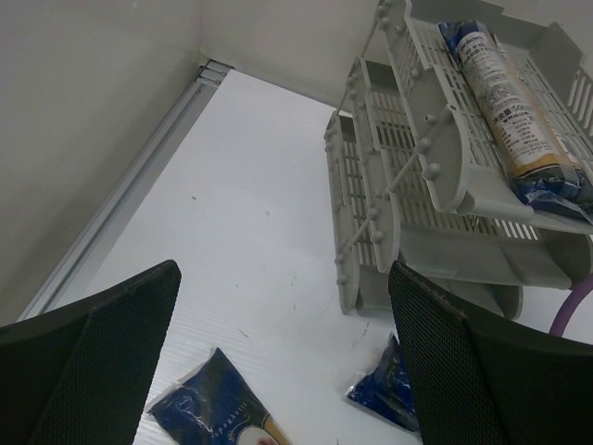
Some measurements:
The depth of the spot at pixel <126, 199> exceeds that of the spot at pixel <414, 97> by 136 millimetres.
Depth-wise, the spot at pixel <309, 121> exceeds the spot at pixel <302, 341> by 222 millimetres.
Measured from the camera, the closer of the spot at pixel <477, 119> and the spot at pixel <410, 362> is the spot at pixel <410, 362>.
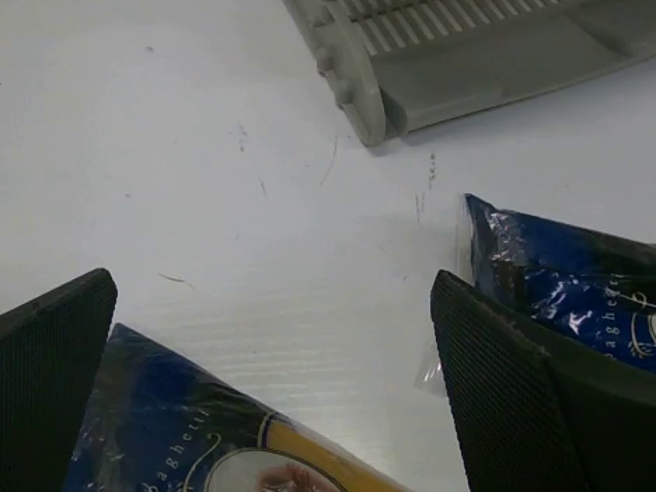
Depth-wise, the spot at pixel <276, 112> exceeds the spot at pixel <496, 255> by 88 millimetres.
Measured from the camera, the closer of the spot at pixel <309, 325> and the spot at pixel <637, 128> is the spot at pixel <309, 325>.
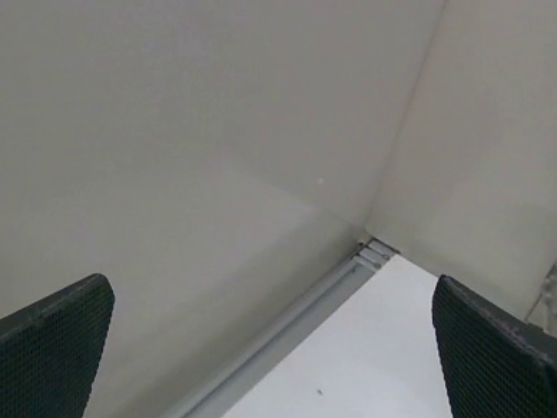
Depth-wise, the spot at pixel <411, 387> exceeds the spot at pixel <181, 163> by 211 millimetres.
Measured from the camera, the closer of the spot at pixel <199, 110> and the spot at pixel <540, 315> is the spot at pixel <199, 110>.
